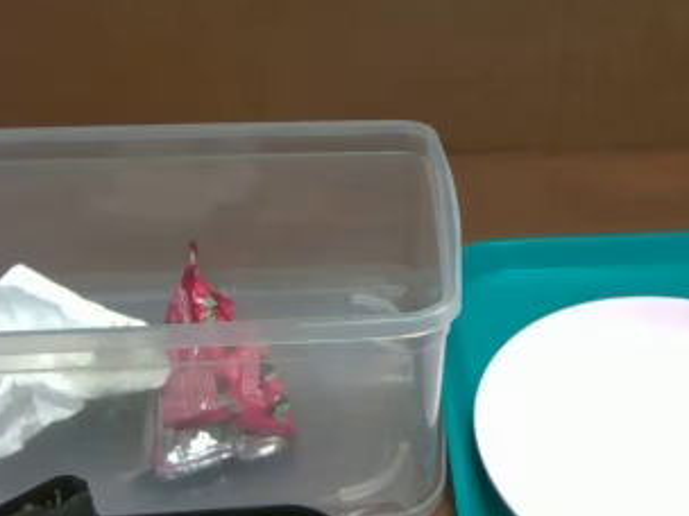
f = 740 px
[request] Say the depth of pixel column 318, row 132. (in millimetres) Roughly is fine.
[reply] It's roughly 384 millimetres from the lens.
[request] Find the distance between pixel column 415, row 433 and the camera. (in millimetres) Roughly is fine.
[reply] About 266 millimetres from the camera.
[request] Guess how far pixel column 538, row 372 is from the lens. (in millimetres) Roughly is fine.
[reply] Depth: 340 millimetres.
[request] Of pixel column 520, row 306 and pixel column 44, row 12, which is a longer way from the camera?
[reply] Pixel column 44, row 12 sits farther back.
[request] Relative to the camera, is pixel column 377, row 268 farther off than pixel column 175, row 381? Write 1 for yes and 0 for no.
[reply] 1
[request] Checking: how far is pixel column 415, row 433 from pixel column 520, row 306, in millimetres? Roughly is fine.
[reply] 168 millimetres
